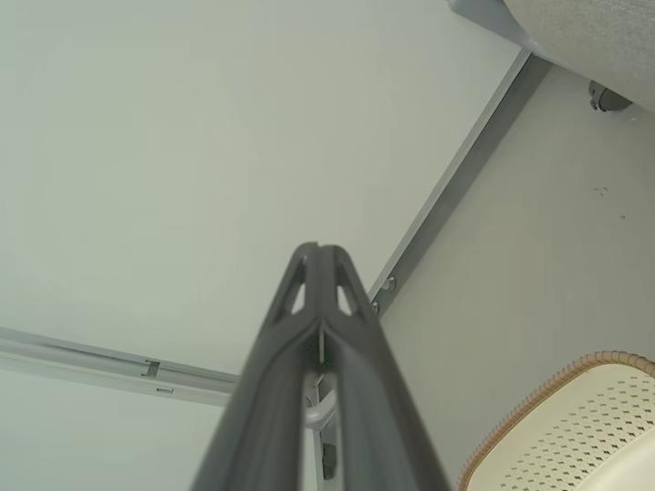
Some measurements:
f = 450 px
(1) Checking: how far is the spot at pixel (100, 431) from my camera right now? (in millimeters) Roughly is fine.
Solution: 868
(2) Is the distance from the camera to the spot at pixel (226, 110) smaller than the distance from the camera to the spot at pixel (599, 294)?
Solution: no
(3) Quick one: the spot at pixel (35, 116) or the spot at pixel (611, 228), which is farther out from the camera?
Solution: spot at pixel (35, 116)
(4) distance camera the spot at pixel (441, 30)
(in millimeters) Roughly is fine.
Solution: 704
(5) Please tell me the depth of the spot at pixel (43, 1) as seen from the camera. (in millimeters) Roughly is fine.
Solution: 608
